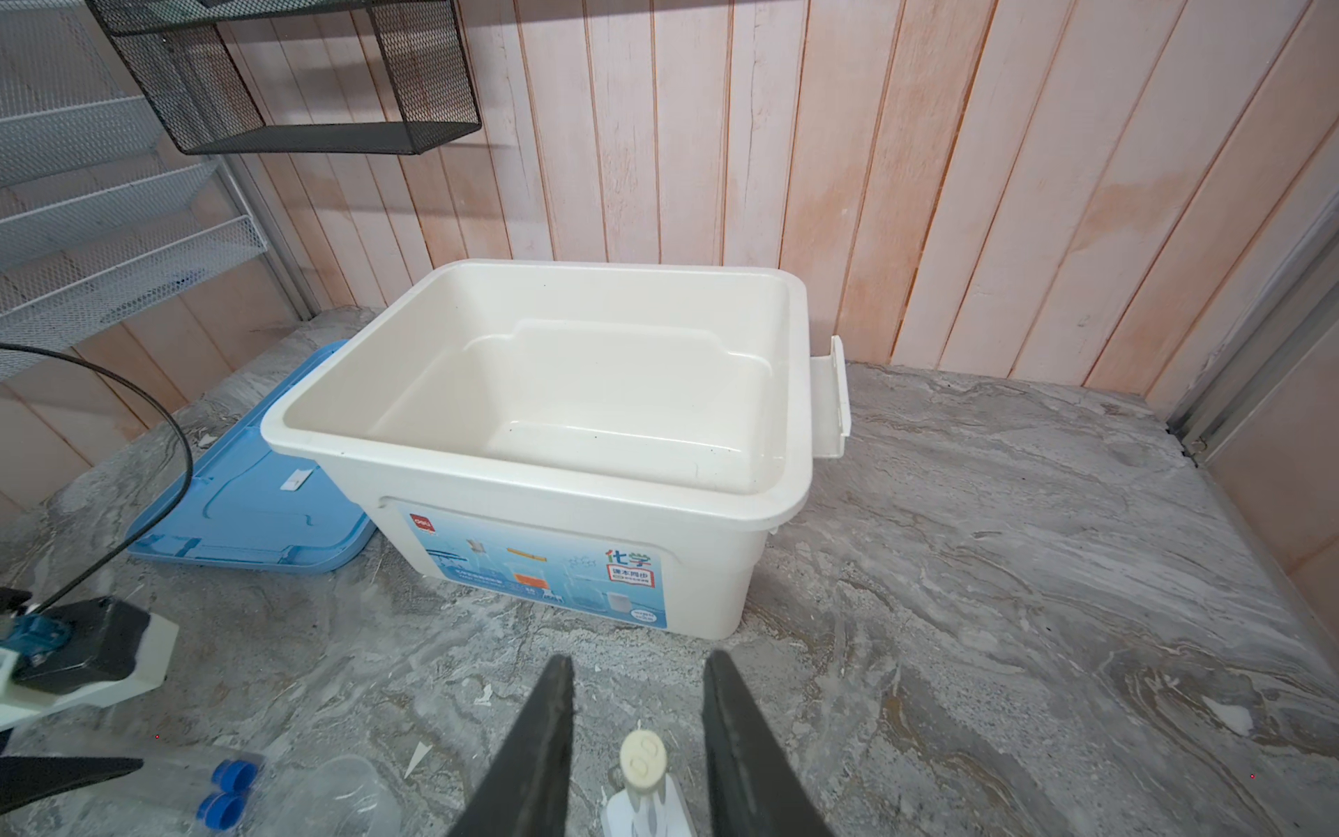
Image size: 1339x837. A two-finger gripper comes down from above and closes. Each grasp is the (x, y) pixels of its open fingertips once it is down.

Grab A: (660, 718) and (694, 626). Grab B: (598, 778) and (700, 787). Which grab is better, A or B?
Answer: B

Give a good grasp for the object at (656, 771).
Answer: [[598, 784], [699, 785]]

